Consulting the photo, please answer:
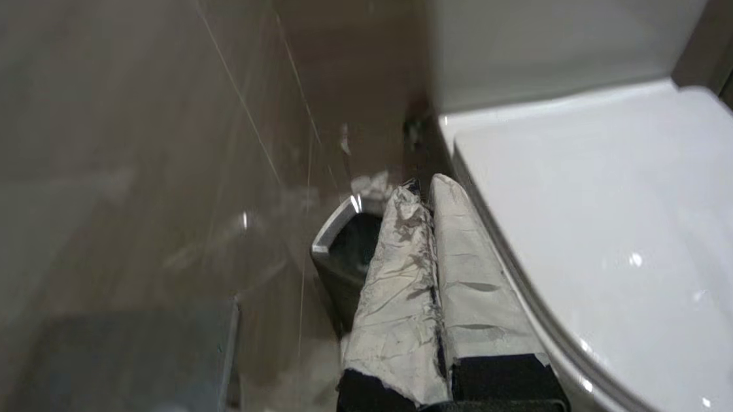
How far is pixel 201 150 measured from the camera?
1.501 ft

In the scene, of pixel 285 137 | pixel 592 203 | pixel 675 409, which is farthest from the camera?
pixel 285 137

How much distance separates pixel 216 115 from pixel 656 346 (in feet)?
1.797

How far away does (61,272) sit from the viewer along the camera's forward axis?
0.257 meters

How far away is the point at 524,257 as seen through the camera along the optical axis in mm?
519

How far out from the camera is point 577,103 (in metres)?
0.678

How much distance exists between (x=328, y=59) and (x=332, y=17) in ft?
0.323

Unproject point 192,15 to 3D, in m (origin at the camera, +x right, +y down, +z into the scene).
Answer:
(-0.194, -0.214, 0.490)

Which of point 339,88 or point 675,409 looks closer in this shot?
point 675,409

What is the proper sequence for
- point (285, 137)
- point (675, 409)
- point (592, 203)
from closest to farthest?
point (675, 409) → point (592, 203) → point (285, 137)

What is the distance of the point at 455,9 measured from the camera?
588 millimetres

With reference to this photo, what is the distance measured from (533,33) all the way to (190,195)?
19.72 inches

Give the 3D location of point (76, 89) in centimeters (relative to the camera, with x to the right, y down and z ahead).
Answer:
(-19.4, -7.8, 29.5)

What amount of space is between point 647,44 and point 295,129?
25.07 inches

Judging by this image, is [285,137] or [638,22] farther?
[285,137]

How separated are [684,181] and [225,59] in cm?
62.5

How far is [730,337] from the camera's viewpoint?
418 mm

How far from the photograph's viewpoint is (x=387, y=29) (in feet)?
2.956

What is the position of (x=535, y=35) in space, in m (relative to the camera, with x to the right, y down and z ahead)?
(0.240, -0.242, 0.598)

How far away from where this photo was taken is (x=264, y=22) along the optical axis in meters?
0.779

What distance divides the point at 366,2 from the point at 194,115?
1.773 feet

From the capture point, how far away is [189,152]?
431 mm
